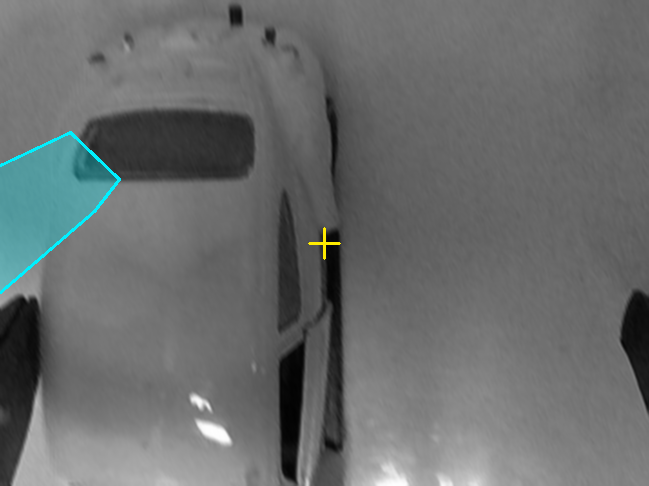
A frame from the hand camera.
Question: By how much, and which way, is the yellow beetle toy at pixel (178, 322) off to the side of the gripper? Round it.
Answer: left 2 centimeters

